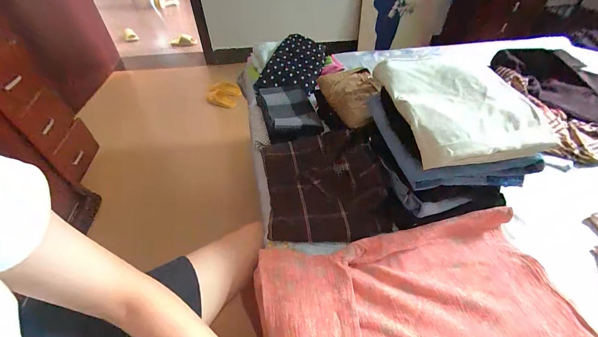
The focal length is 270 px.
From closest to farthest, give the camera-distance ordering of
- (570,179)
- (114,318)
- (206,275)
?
1. (114,318)
2. (206,275)
3. (570,179)

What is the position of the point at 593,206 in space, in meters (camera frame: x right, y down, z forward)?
(0.648, 0.083, 0.600)

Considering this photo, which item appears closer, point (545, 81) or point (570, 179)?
point (570, 179)

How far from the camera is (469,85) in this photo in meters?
0.51

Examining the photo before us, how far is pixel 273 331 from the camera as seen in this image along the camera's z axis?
1.476 feet

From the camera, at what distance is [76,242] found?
29.8 centimetres

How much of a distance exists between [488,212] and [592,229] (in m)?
0.24

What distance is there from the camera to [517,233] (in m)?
0.57

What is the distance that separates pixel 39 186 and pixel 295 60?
0.81 meters

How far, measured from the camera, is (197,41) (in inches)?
85.19

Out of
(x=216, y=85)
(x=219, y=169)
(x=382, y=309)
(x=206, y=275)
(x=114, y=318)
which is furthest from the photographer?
(x=219, y=169)

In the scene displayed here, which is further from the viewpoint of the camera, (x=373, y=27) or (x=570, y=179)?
(x=373, y=27)

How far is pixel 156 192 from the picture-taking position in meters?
2.18

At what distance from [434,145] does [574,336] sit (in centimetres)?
37.5

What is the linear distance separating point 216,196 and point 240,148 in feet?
1.61

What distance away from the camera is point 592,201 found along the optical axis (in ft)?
2.00

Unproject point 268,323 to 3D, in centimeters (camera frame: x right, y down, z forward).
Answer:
(-5.2, 26.5, 46.8)

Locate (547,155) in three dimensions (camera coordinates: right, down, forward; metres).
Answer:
(0.625, -0.033, 0.685)

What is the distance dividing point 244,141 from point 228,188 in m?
0.45

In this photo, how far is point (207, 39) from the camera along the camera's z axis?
205.7 centimetres

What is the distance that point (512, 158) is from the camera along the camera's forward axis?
1.517 feet

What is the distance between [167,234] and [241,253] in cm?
191.4

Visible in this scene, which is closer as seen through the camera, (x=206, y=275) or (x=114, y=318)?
(x=114, y=318)
